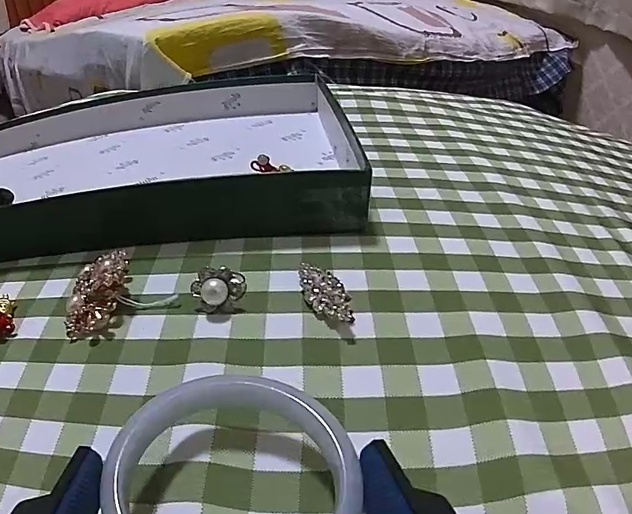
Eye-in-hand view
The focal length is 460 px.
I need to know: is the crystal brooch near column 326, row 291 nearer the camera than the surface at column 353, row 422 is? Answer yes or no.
no
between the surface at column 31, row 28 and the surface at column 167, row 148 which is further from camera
the surface at column 31, row 28
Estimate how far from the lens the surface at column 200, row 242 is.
approx. 9.1 inches
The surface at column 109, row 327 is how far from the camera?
approx. 7.1 inches
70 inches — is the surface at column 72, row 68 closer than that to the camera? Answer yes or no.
yes
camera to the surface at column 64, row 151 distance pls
approx. 14.1 inches
